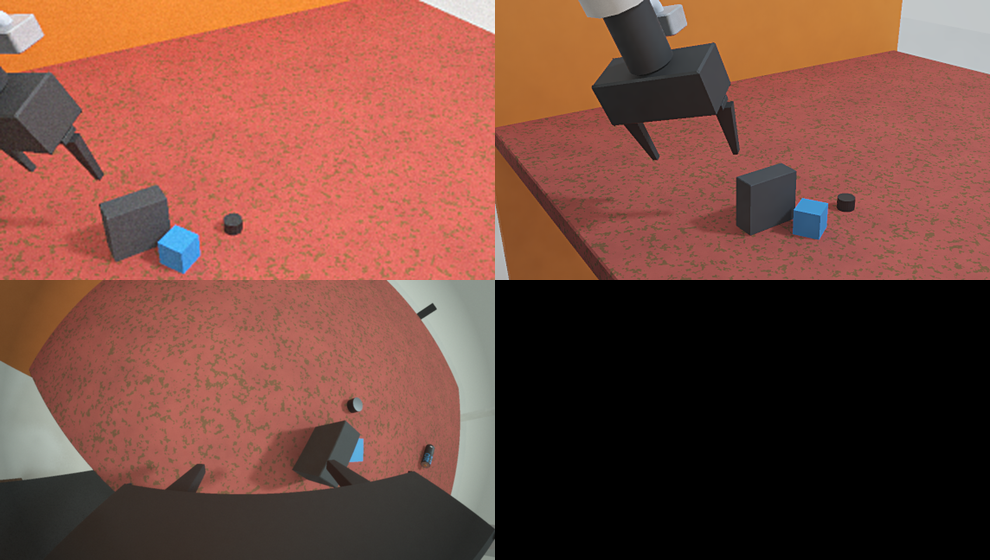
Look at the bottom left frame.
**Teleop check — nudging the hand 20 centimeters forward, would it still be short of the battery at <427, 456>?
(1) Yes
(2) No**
2

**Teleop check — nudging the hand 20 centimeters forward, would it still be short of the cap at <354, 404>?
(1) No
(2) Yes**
1

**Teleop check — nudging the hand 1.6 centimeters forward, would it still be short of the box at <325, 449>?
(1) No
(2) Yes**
2

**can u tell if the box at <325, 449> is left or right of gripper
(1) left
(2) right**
2

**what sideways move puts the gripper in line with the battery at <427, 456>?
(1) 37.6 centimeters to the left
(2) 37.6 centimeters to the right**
2

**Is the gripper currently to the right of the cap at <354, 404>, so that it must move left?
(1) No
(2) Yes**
1

